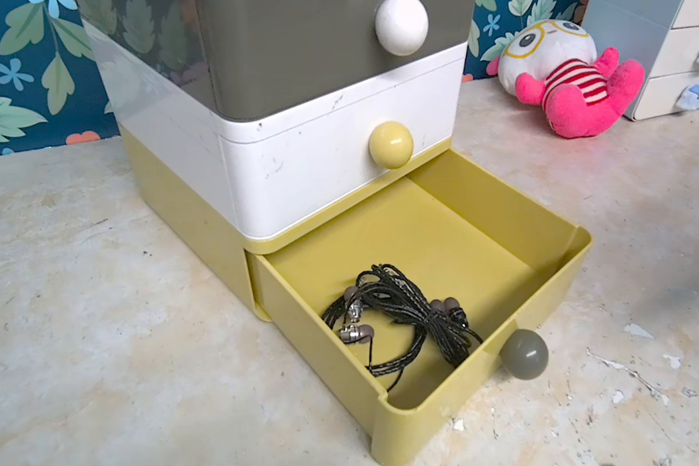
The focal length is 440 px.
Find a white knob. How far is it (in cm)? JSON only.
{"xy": [402, 16], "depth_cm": 23.0}
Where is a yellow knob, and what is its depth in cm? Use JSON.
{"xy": [389, 140], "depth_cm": 27.8}
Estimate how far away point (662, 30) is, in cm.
50.7
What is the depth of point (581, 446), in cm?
26.8
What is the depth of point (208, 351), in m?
0.30
